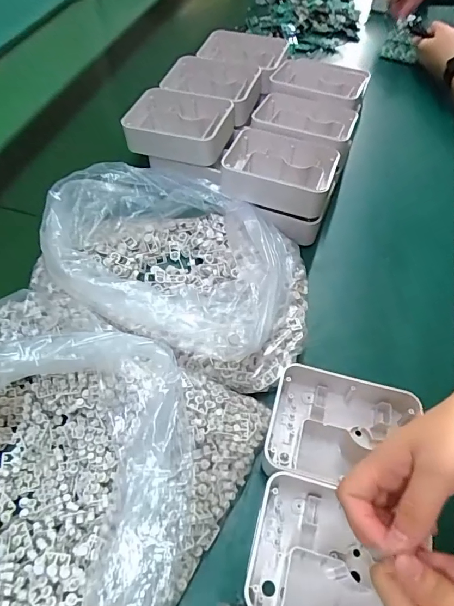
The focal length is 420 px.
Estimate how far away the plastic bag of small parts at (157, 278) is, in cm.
46.1
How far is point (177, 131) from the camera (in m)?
0.54
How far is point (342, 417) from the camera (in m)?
0.36
